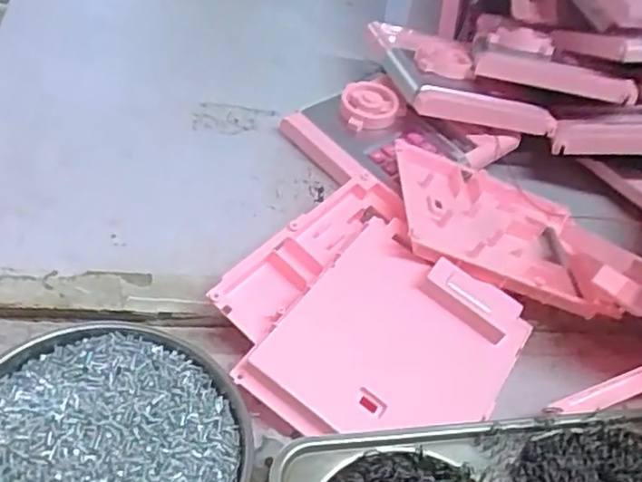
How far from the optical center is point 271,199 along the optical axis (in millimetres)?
485

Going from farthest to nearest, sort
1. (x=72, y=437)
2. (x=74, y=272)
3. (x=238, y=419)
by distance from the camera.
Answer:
(x=74, y=272), (x=238, y=419), (x=72, y=437)

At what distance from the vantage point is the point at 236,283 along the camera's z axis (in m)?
0.39

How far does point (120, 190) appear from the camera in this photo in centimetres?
45.3

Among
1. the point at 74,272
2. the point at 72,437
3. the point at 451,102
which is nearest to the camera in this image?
the point at 72,437

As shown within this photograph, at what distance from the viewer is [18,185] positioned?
43.8 cm

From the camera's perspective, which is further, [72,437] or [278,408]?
[278,408]

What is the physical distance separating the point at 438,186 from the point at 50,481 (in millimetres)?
320

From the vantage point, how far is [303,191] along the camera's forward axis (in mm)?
507

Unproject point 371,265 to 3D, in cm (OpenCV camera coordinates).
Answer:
(3.1, 1.5, 41.0)

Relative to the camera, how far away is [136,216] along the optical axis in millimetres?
441

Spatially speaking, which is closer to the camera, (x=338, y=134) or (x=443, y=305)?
(x=443, y=305)

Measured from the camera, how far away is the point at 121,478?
30.8 centimetres

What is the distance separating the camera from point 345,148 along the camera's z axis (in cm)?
52.9

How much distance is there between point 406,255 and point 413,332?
50mm

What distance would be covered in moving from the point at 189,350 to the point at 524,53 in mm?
393

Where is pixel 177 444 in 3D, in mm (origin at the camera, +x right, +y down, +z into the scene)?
(-70, 99, 322)

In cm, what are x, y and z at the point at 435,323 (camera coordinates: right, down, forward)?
(7.0, 5.0, 40.0)

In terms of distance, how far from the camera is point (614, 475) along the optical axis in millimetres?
300

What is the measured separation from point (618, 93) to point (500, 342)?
261 millimetres

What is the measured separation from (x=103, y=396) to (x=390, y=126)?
32.4cm

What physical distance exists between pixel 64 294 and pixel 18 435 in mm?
99
